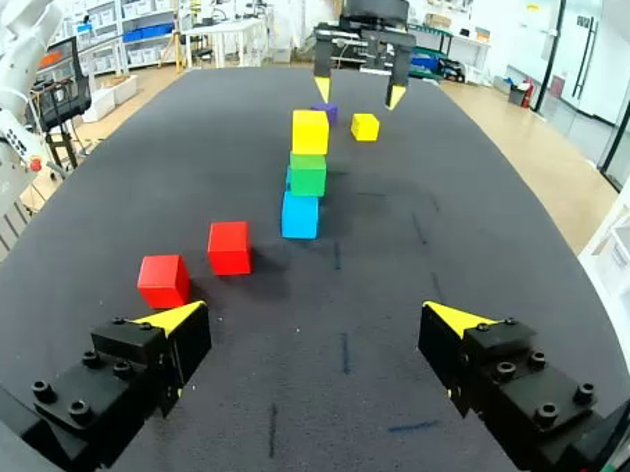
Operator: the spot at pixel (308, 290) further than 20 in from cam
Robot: Nope
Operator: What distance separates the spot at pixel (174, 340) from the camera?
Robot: 3.1 in
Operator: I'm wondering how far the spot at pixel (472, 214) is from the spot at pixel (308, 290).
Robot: 8.1 in
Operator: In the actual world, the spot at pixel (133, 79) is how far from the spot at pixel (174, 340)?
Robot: 140.3 in
